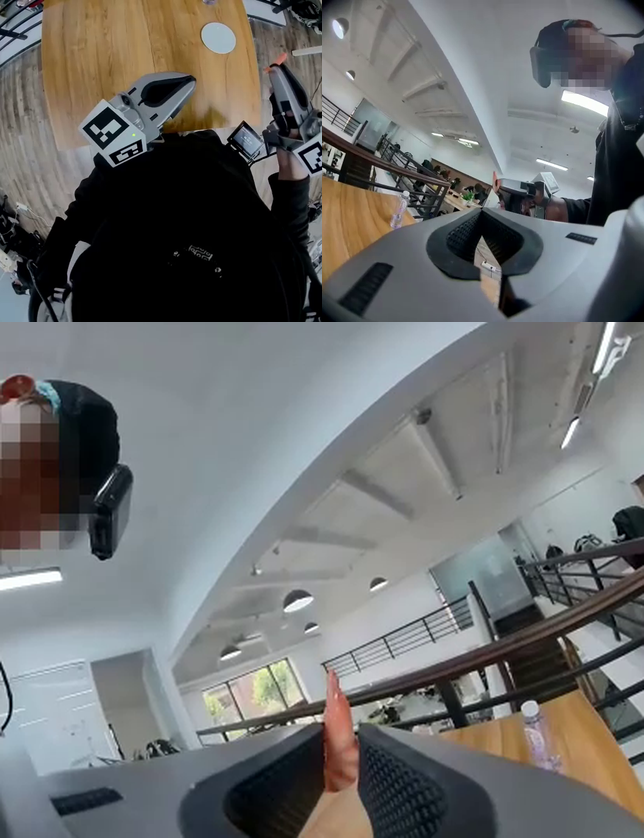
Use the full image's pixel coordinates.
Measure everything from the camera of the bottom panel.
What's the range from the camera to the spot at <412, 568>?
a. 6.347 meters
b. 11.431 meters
a

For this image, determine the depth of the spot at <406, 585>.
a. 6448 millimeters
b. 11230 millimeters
a

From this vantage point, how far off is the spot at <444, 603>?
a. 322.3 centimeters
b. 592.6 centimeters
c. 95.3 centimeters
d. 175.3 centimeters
b

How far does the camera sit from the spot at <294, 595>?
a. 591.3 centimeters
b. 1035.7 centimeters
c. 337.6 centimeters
c

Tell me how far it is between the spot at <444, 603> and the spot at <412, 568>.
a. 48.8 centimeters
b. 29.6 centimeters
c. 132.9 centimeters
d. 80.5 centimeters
c

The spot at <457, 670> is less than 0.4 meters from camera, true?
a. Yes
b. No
b

